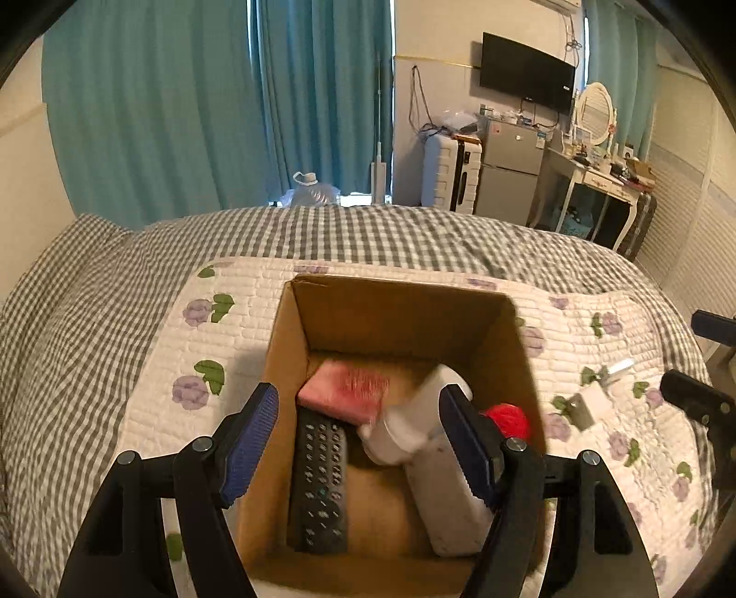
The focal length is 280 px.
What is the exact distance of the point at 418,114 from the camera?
154.2 cm

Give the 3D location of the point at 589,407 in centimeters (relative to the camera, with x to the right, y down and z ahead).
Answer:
(28.3, 11.3, 24.5)

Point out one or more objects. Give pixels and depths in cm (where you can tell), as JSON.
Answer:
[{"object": "checked bed cover", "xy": [92, 295]}, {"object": "pink rose tin", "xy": [345, 396], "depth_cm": 25.1}, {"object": "cardboard box", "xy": [405, 318], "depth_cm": 25.1}, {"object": "red-capped bottle", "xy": [508, 422], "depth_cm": 16.2}]

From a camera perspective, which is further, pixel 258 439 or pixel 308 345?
pixel 308 345

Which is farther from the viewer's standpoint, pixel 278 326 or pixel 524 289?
pixel 524 289

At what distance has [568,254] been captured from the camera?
1.448ft

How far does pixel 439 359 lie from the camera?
11.58 inches

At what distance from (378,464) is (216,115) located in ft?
5.389

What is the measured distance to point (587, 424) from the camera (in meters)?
0.244

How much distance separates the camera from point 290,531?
18.5cm

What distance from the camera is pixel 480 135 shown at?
1.304 metres

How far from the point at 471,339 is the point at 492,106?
2003mm

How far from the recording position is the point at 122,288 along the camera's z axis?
0.389 meters

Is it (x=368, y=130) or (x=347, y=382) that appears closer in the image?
(x=347, y=382)

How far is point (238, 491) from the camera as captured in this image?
0.067 m

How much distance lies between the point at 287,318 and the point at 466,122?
1.671 metres

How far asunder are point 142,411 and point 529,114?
94.03 inches

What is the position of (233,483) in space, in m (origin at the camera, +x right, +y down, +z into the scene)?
(-0.036, 0.048, 0.066)
